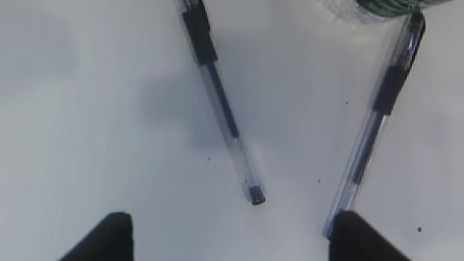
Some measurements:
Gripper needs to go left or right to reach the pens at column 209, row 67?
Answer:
left
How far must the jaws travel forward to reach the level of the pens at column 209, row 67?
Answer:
15.7 centimeters
